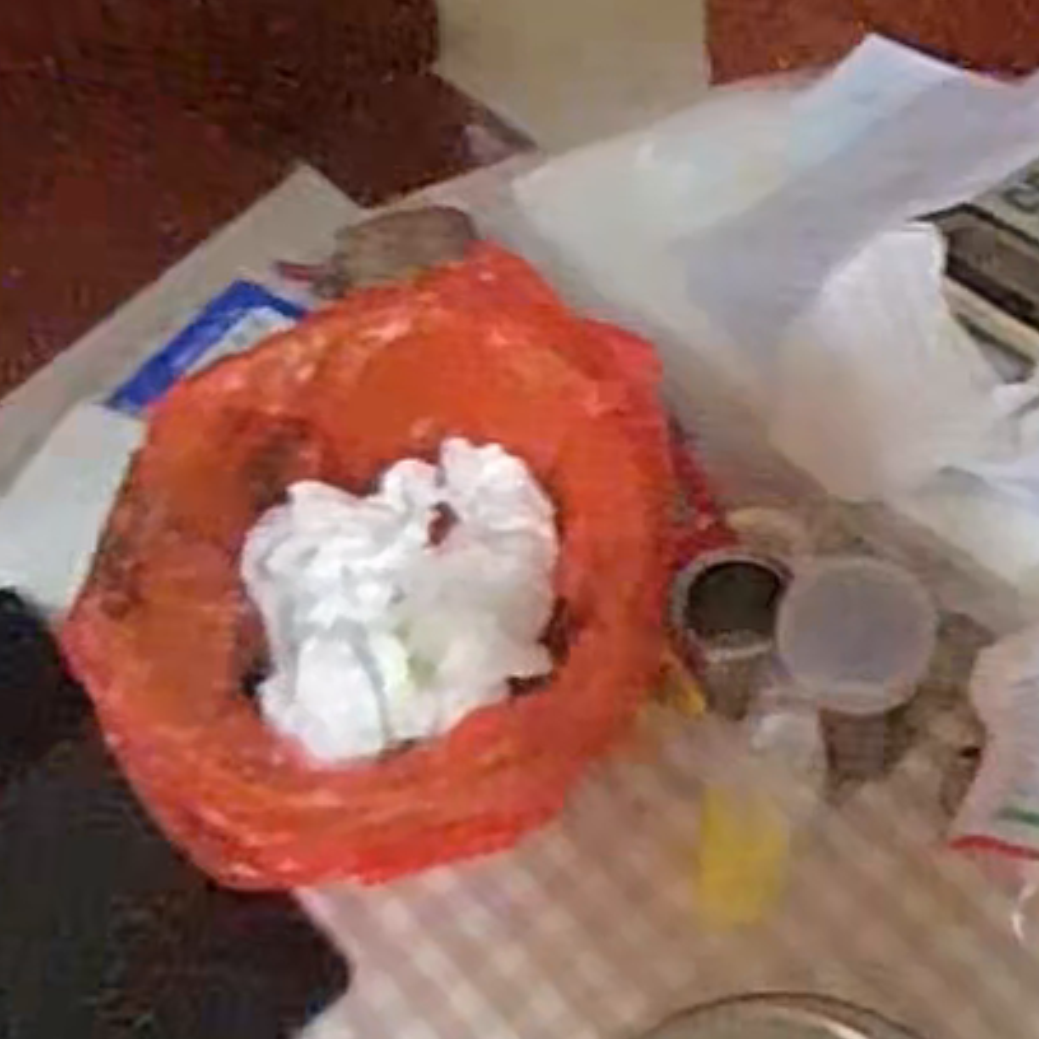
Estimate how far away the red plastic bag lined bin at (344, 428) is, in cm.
67.7
